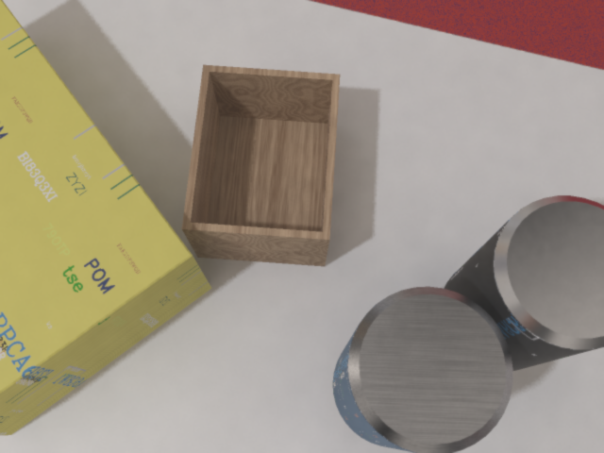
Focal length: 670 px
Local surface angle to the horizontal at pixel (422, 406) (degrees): 0 degrees
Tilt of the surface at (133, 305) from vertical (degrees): 0 degrees
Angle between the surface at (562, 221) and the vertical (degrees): 90 degrees
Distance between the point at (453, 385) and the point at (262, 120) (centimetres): 22.3 centimetres
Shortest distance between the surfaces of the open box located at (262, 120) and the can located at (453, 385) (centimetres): 4.5 centimetres
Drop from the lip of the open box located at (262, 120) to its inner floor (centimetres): 5.5 centimetres
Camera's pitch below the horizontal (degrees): 73 degrees
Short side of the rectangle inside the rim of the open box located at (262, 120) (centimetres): 6.8 centimetres
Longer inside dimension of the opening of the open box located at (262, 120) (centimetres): 8.8 centimetres
